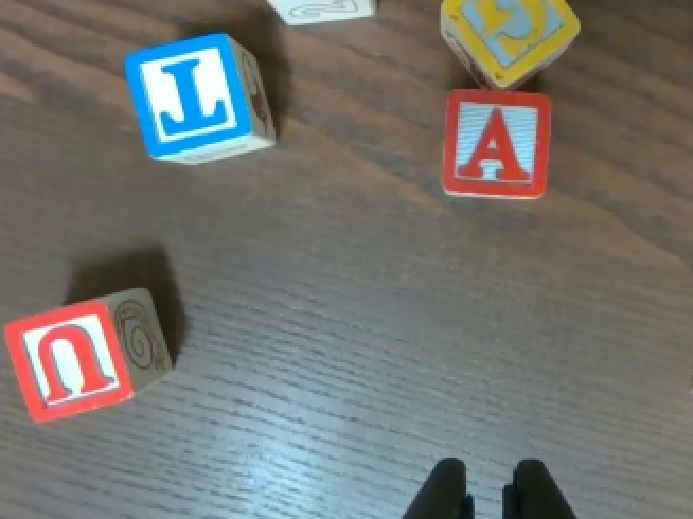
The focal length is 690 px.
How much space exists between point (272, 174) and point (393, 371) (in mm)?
76

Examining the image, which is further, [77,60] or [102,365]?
[77,60]

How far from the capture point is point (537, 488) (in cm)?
8.0

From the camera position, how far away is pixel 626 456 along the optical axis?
0.224 metres

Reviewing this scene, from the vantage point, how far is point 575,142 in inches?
8.63

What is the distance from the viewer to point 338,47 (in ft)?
0.747

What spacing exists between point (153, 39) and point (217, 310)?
0.090 m

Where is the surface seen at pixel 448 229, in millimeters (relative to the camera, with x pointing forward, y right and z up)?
(227, 34, 10)

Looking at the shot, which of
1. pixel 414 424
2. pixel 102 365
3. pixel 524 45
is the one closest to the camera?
pixel 524 45

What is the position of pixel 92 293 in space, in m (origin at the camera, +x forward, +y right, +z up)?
(0.245, -0.081, -0.011)

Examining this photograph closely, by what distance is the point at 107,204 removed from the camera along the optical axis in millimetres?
242

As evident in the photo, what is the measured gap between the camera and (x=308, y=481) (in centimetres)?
24.0

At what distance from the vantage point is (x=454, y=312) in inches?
9.01

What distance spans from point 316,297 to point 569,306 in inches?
3.32

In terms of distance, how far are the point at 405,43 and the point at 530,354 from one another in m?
0.111

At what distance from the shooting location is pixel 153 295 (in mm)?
242

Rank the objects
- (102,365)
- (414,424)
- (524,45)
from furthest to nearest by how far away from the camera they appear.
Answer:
(414,424), (102,365), (524,45)

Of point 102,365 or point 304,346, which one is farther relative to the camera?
point 304,346

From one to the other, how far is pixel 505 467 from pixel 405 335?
57mm

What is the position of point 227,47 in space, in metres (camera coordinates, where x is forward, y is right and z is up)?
(0.202, -0.032, 0.059)

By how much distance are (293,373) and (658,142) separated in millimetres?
144

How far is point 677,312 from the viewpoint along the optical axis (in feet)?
0.716

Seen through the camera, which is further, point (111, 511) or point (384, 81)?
point (111, 511)
